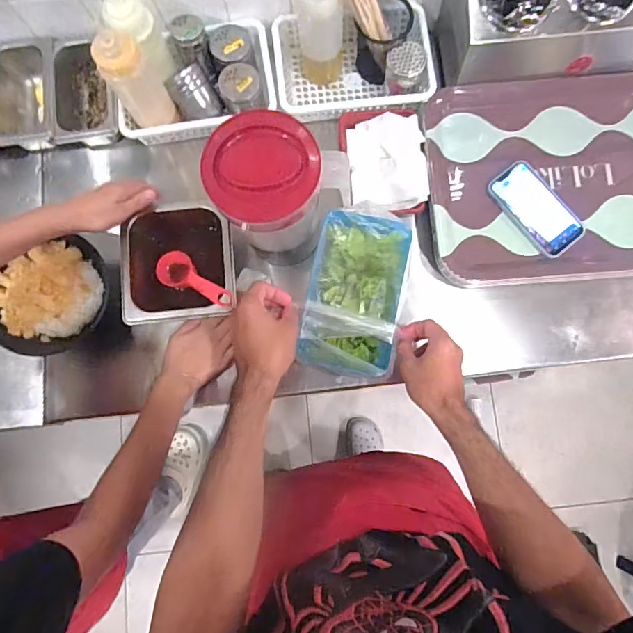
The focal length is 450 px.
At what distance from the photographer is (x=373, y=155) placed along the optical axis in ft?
2.430

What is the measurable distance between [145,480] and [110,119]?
547mm

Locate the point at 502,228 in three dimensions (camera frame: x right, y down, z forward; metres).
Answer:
(0.285, -0.134, 0.672)

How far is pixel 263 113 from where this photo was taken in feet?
1.691

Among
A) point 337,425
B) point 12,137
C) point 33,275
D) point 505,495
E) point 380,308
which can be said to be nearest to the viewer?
point 505,495

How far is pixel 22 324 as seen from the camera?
2.257 ft

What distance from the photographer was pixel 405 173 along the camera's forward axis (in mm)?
722

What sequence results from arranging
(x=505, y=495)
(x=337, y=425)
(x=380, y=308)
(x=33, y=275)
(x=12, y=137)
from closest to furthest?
(x=505, y=495) → (x=380, y=308) → (x=33, y=275) → (x=12, y=137) → (x=337, y=425)

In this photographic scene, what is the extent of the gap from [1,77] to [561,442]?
5.636ft

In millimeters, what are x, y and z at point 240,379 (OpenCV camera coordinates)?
(-84, 71, 508)

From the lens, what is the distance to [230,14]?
732 mm

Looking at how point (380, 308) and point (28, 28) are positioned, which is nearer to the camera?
point (380, 308)

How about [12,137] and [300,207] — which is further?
[12,137]

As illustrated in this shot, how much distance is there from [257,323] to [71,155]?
586 millimetres

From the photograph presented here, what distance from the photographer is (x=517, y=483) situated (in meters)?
0.463

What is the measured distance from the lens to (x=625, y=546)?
1366 millimetres

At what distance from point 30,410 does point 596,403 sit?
5.298 ft

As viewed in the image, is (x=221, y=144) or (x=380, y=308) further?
(x=380, y=308)

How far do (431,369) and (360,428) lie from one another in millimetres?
935

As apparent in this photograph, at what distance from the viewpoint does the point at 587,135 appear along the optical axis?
69.7cm

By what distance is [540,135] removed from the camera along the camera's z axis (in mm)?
715

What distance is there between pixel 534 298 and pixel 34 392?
0.817 m

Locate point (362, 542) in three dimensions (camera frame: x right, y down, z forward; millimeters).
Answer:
(46, 222, 435)
